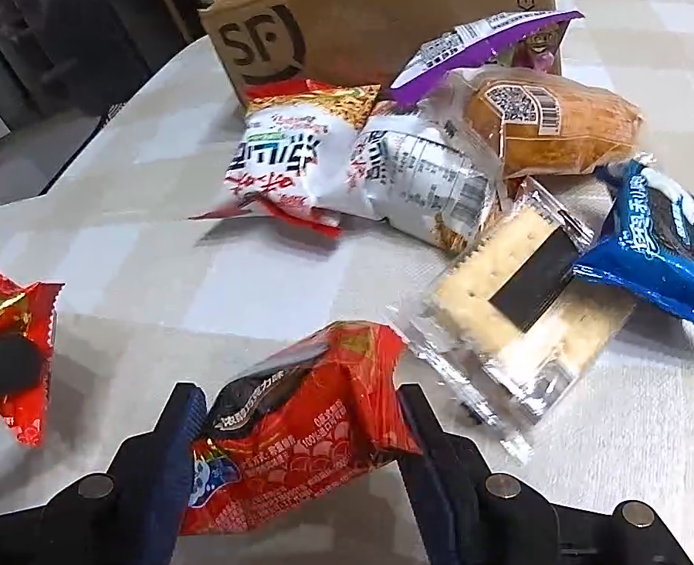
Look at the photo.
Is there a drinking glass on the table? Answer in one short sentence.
No, there is no drinking glass on the table.
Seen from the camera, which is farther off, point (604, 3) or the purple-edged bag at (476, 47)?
Point (604, 3)
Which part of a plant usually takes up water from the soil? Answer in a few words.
The roots
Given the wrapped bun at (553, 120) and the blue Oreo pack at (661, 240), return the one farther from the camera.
The wrapped bun
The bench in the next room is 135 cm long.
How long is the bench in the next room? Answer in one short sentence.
The bench in the next room is 135 cm long.
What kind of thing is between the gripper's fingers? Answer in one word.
Packet
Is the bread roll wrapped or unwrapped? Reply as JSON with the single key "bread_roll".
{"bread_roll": "wrapped"}
